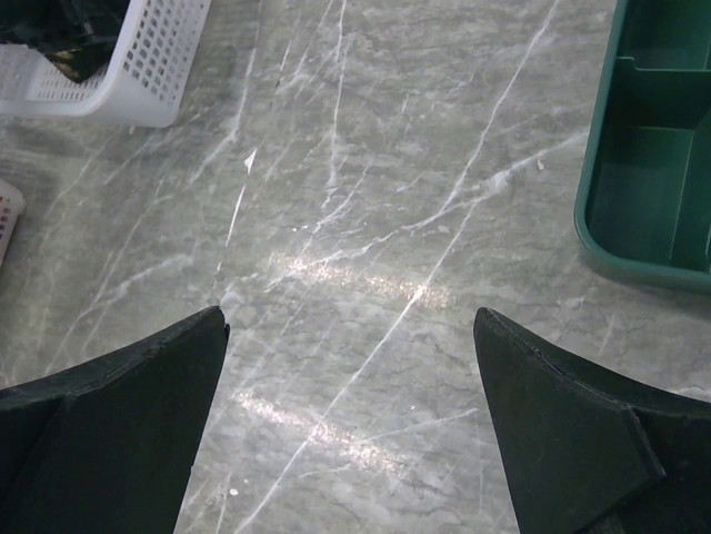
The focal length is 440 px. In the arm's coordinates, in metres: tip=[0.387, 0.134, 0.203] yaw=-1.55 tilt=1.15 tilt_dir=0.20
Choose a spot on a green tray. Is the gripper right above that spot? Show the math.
Green tray: at (642, 206)
Spot straight below the gripper: (454, 346)
Gap right in the picture ≈ 0.130 m
Gap up in the picture ≈ 0.089 m
Picture right, in the arm's axes = (cos(yaw), sin(yaw)) = (cos(-1.55), sin(-1.55)) = (0.021, -1.000)
Picture up, in the arm's axes = (-sin(yaw), cos(yaw)) = (1.000, 0.021)
Move = gap right × picture right + gap up × picture up = 0.130 × (0.021, -1.000) + 0.089 × (1.000, 0.021) = (0.092, -0.128) m
Target = tip + move = (0.387, 0.134) + (0.092, -0.128) = (0.479, 0.006) m
Distance to move = √(0.092² + (-0.128)²) = 0.158 m
Lined up (within 0.02 m)? 0.158 ≥ 0.02, so no
